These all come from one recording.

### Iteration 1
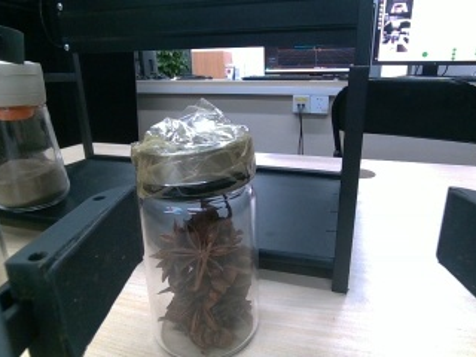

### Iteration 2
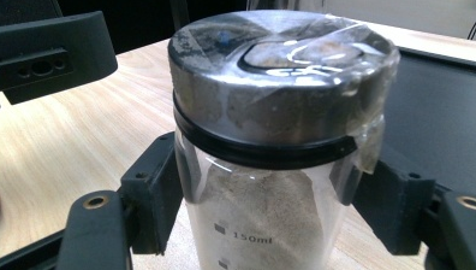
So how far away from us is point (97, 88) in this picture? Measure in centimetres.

27.9

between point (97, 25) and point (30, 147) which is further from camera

point (30, 147)

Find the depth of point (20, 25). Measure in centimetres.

8.5

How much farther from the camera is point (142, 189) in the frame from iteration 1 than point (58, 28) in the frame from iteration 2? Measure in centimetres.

6.9

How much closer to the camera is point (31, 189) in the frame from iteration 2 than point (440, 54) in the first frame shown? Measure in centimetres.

148.4

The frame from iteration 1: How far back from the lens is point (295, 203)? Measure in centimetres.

36.3

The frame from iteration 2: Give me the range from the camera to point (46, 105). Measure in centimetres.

25.4

